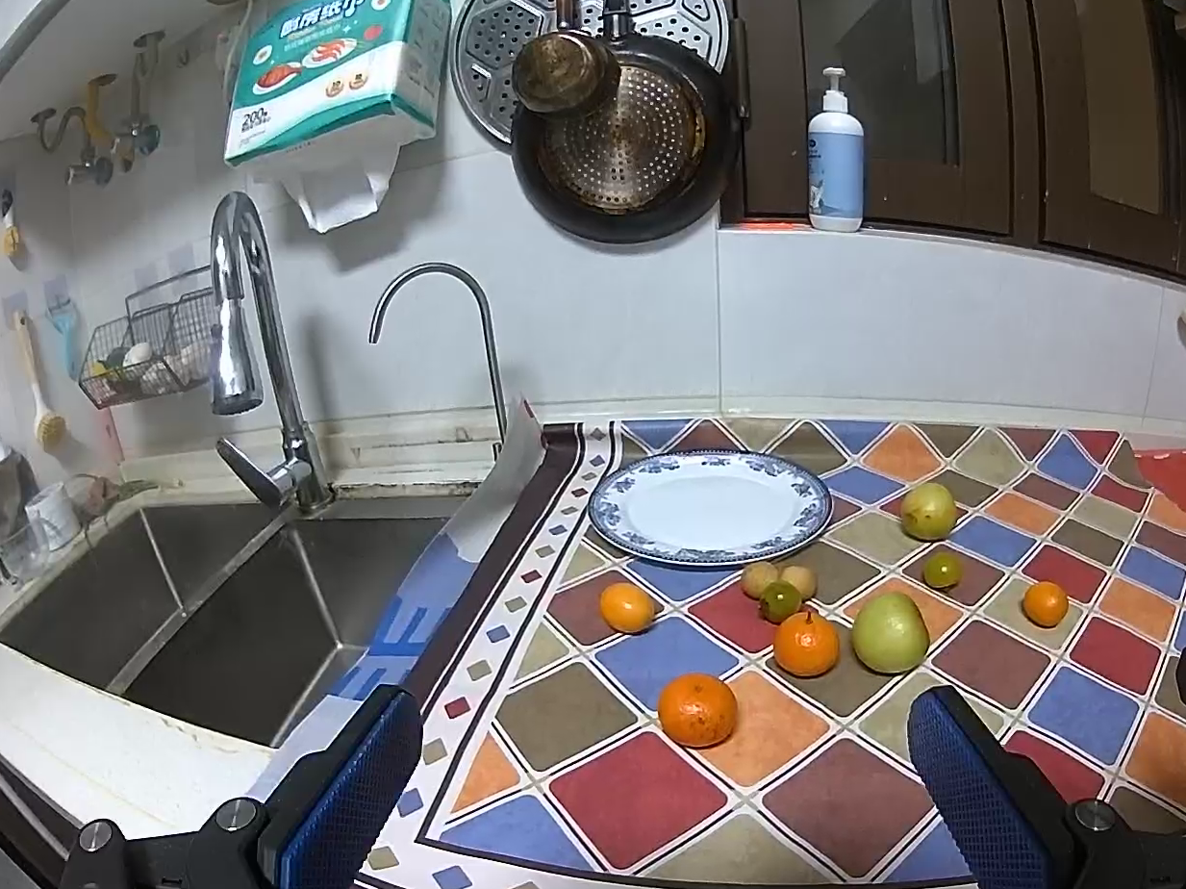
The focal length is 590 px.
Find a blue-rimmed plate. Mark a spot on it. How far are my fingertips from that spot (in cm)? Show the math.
Where the fingertips would meet: at (663, 676), depth: about 13.1 cm
Blue-rimmed plate: at (695, 508), depth: about 54.4 cm
Ahead = object depth - fingertip depth = 54.4 - 13.1 = 41.3 cm
Right of the fingertips: about 2.9 cm
Down from the fingertips: about -4.7 cm
Distance = sqrt(ahead^2 + right^2 + down^2) = sqrt(41.3^2 + 2.9^2 + (-4.7)^2) = 41.7 cm
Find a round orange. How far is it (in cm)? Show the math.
Location: (695, 708)
Opposite edges: (657, 710), (736, 710)
Span in the image = 736 - 657 = 79 px
Real span: about 4.2 cm
Depth = focal length * real span / span in the image = 590 * 4.2 / 79 = 31.4 cm
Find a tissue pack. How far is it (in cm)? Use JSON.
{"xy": [342, 74], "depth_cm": 38.2}
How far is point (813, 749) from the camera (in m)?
0.299
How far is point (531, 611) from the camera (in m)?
0.422
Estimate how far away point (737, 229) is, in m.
0.560
